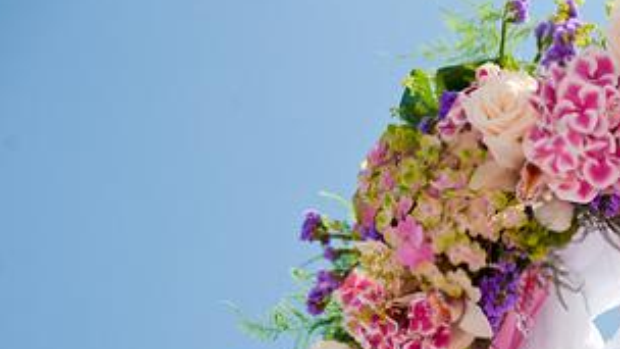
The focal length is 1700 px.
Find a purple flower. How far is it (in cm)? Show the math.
Position in the image: (500, 290)
Edges: (492, 327), (508, 262)
Apparent size = √((508 - 492)² + (327 - 262)²) = 67 px
True size ≈ 6.2 cm
Distance = focal length · true size / apparent size = 1700 · 6.2 / 67 = 157.3 cm
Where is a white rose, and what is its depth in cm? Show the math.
Position in the image: (502, 113)
Edges: (496, 66), (510, 168)
Apparent size = √((510 - 496)² + (168 - 66)²) = 103 px
True size ≈ 8.9 cm
Distance = focal length · true size / apparent size = 1700 · 8.9 / 103 = 146.9 cm
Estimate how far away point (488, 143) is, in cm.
148.6
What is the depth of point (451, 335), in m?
1.582
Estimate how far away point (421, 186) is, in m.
1.542
